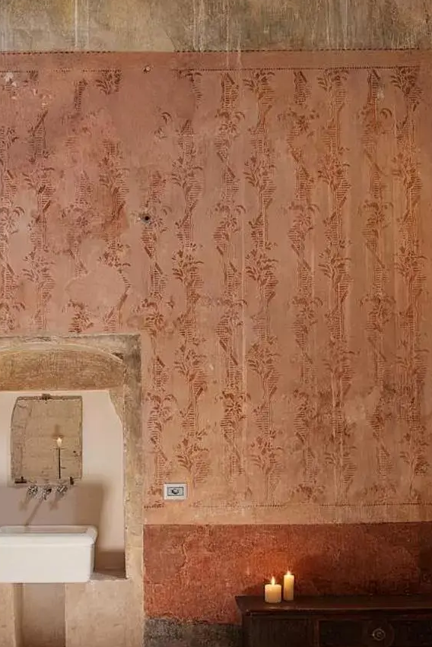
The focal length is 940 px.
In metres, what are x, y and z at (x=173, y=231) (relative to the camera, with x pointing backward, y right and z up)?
(-6.21, -0.29, 0.61)

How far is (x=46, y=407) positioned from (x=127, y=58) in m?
2.52

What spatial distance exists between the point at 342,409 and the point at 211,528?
1.16 metres

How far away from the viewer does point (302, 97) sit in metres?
6.32

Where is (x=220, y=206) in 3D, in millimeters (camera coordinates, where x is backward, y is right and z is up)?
(-6240, 23, 775)

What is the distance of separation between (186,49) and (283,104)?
2.43 feet

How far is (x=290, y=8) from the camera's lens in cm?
636

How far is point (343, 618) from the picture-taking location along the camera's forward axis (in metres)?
5.71

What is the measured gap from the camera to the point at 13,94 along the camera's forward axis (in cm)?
616

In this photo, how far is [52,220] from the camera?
6.15 metres

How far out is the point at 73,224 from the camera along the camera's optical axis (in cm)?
616

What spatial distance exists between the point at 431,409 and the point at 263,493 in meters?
1.23

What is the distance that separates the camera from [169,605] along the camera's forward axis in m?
6.10

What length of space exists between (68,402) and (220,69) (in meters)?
2.57

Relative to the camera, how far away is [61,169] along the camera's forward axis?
617cm

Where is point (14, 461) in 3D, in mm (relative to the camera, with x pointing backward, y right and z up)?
(-6690, -1471, -1002)

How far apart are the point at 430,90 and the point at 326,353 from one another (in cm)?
189

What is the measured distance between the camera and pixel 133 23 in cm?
625
